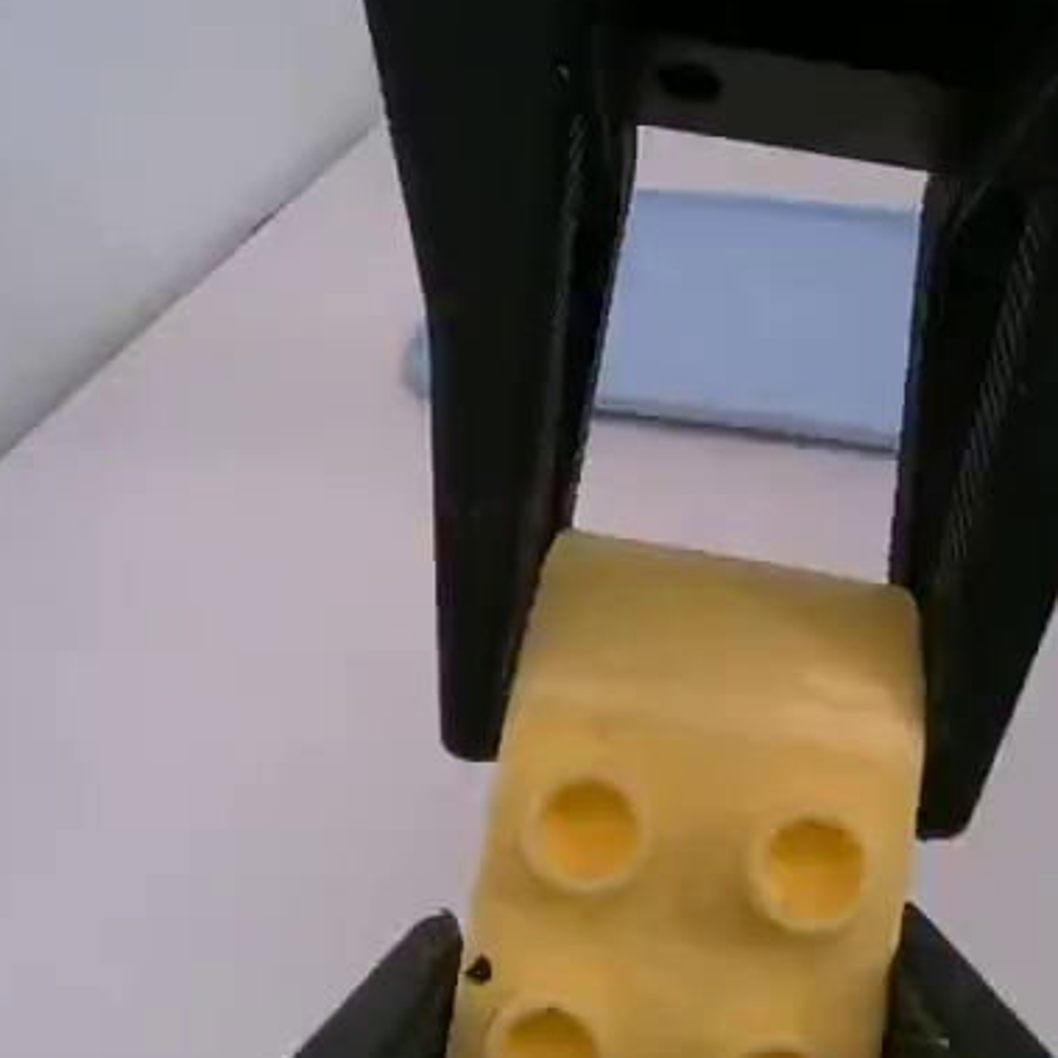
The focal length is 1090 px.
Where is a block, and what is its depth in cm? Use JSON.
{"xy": [696, 875], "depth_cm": 8.1}
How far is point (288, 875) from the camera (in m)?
0.343
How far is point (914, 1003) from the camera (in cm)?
7.4
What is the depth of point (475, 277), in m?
0.075
